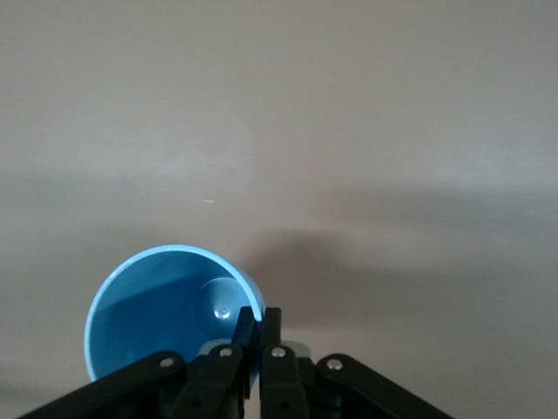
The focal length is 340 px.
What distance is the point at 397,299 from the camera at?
About 29.0 centimeters.
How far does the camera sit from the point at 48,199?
29.8 centimeters.
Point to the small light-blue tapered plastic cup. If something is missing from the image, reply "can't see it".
166,311
